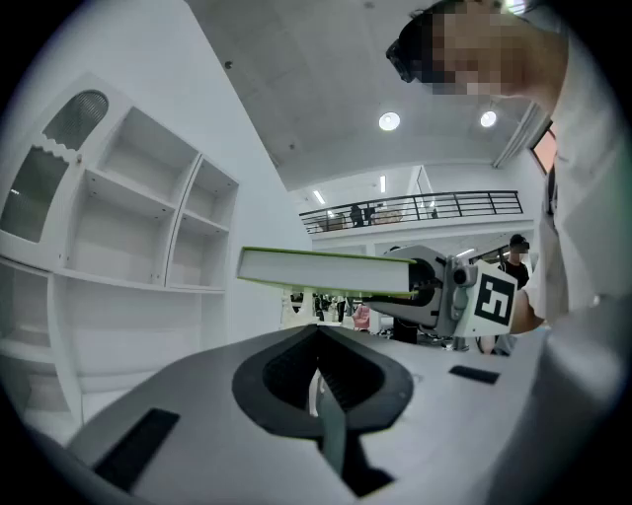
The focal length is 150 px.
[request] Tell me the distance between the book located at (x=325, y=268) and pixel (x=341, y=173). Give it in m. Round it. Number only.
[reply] 5.0
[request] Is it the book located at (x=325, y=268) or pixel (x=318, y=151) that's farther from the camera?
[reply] pixel (x=318, y=151)
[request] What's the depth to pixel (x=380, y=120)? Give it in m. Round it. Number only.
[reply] 2.9
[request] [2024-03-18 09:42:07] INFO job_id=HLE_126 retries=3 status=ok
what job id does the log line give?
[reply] HLE_126
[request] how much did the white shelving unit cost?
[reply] i can't tell its price from the photo.
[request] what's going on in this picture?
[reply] a fisheye view from a gripper shows another gripper with a black and white marker holding a pale, green-edged book-like object, with a person leaning in on the right and white shelves on the left.
